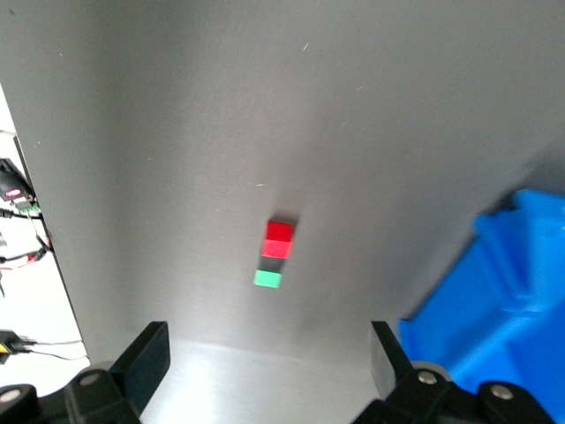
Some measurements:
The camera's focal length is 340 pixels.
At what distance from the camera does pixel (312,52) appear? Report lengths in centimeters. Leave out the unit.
33.0

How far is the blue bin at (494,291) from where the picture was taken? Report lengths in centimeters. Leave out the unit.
39.9

